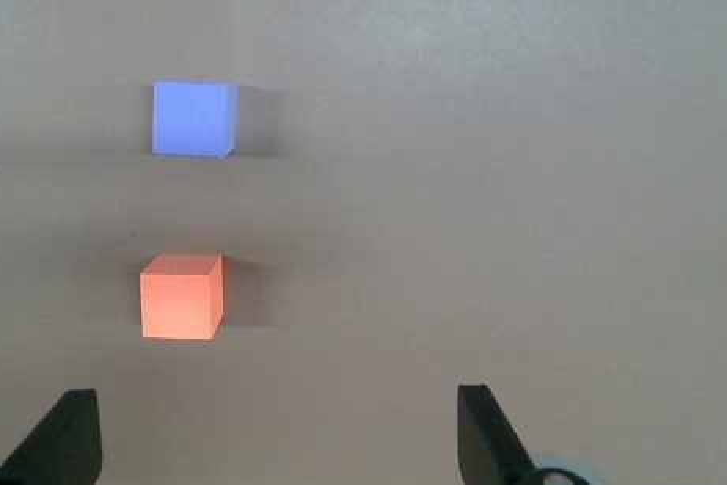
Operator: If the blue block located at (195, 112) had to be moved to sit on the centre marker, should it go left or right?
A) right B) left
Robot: A
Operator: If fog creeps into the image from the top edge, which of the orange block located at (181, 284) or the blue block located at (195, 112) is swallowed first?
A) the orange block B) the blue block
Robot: B
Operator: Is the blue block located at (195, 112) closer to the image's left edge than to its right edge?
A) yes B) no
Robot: A
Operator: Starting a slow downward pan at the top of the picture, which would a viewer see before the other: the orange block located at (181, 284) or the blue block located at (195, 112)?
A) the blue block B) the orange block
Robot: A
